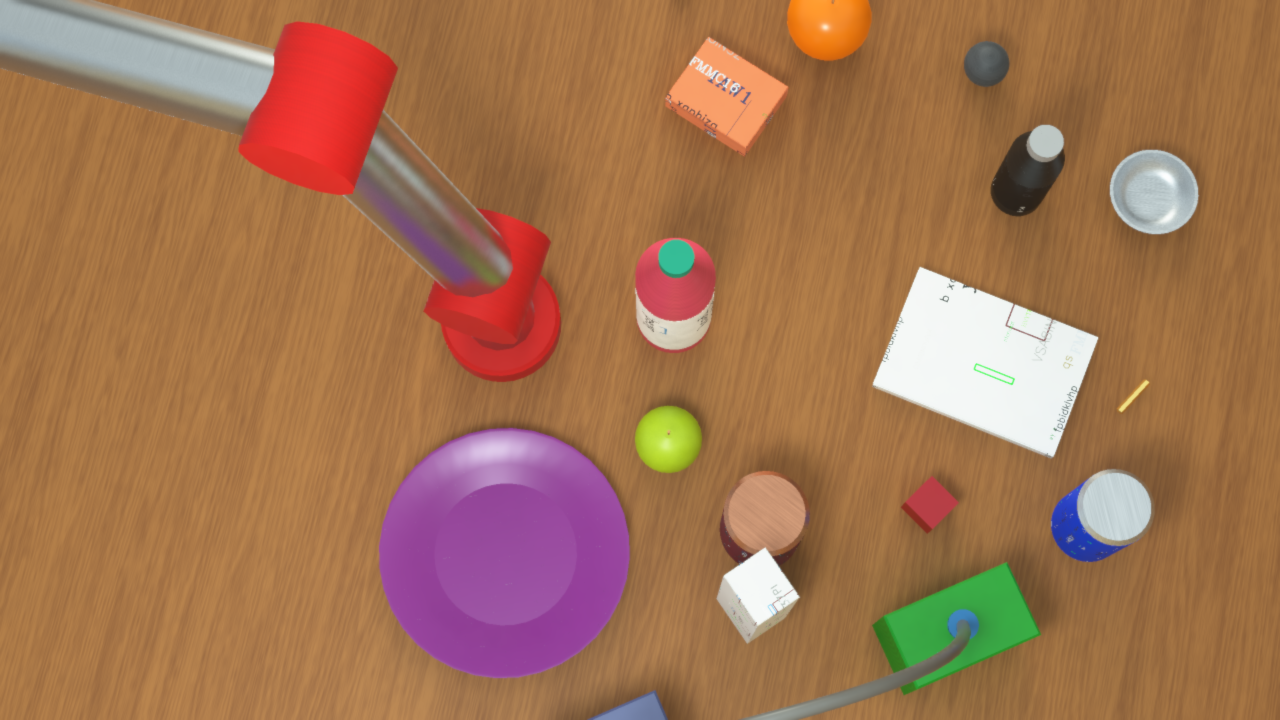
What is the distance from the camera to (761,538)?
1686mm

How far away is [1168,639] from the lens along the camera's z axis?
1775mm

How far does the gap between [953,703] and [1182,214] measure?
19.88 inches

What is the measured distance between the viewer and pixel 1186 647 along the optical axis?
1.773 metres

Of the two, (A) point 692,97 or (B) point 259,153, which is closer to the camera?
(B) point 259,153

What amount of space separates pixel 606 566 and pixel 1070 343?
1.558 feet

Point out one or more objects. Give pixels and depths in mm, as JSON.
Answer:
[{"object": "can", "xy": [1103, 515], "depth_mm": 1677}]

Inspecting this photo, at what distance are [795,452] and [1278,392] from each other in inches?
17.73

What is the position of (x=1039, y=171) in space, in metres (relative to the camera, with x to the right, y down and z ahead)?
(0.354, -0.167, 1.751)

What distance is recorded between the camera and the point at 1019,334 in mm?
1826

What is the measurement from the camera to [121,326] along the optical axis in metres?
1.844

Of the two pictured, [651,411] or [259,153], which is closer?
[259,153]

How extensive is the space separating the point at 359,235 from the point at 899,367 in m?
0.520

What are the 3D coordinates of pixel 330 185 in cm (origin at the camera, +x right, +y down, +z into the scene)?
(-21.2, -12.0, 135.6)

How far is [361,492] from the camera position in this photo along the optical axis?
180.9 cm

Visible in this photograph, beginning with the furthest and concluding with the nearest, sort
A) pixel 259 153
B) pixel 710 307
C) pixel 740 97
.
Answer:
pixel 740 97 > pixel 710 307 > pixel 259 153

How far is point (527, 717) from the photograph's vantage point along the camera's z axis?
176.3 centimetres

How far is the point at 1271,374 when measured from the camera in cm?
182.8
